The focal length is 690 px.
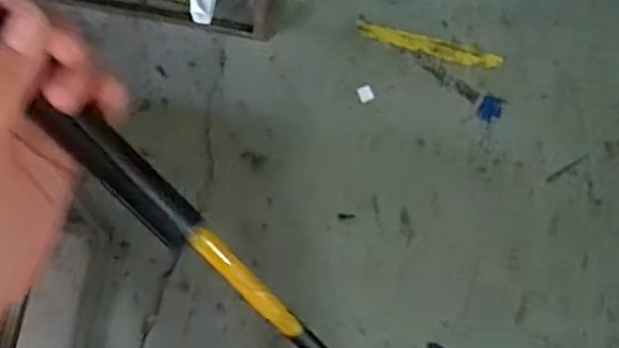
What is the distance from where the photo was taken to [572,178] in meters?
1.38

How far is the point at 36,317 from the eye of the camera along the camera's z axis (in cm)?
123.4

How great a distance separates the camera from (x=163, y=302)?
49.54 inches

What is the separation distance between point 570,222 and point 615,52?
386 millimetres

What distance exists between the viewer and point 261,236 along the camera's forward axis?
131.1 centimetres

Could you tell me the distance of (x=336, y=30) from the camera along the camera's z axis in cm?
142.1

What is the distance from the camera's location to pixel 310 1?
4.715 feet

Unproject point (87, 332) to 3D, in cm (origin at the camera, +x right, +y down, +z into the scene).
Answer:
(-40.2, 28.6, 123.9)

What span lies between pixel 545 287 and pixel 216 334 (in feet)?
1.98

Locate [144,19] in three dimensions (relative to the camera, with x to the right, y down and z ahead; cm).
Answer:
(-33.6, -31.2, 136.6)

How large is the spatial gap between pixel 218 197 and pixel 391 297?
14.64 inches

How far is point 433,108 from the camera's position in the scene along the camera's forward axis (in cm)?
139.9

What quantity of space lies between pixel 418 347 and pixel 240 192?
0.43 meters

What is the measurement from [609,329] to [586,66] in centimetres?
52.1

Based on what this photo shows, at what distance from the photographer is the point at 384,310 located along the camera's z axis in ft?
4.27

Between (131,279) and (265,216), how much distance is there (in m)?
0.28

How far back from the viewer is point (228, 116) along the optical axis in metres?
1.37

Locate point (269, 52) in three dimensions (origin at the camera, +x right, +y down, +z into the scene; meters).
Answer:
(-0.082, -0.245, 1.389)
